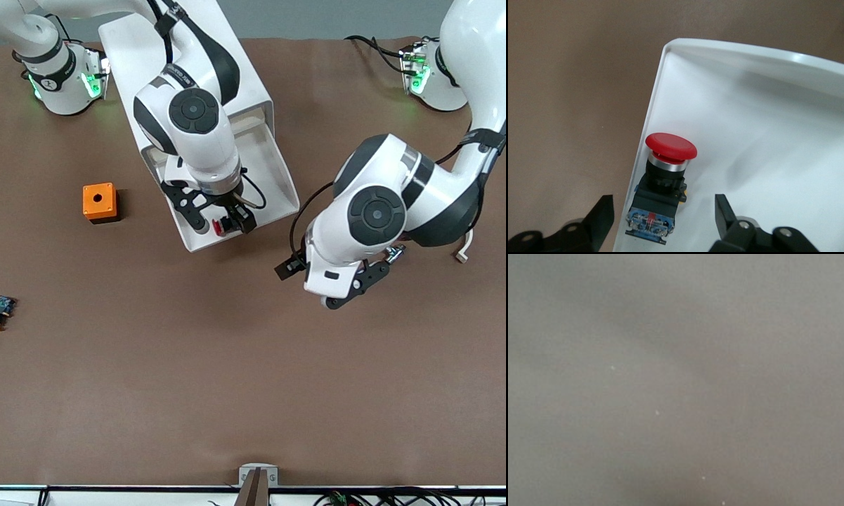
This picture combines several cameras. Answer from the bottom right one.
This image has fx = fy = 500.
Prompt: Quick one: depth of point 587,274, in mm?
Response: About 340 mm

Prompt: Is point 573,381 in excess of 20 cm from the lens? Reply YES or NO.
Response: YES

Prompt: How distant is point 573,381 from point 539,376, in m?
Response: About 0.023 m

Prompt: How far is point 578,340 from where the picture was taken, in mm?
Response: About 354 mm

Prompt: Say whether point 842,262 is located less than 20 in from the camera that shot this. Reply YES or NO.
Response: YES

